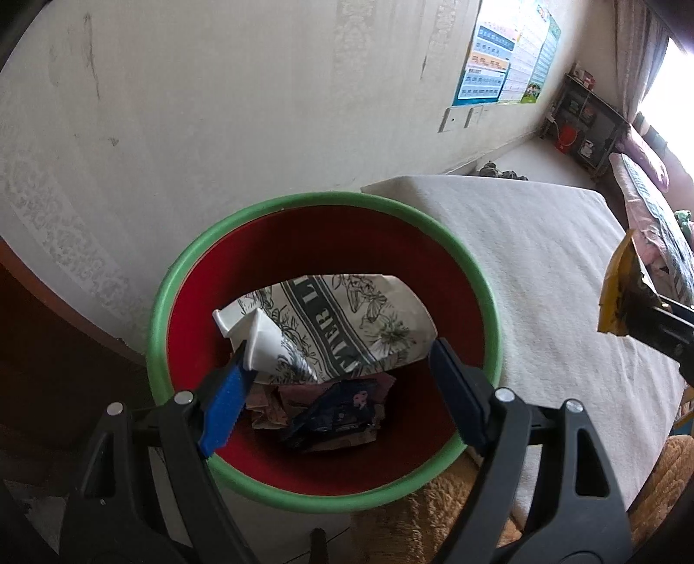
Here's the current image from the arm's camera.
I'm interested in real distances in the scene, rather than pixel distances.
range pixel 216,277 to pixel 136,251: 25.7 cm
greater camera distance (pixel 522,122, pixel 216,277): Pixel 522,122
pixel 299,321-to-pixel 253,236 depth gap: 12.0 cm
pixel 358,102 observed depth: 43.6 cm
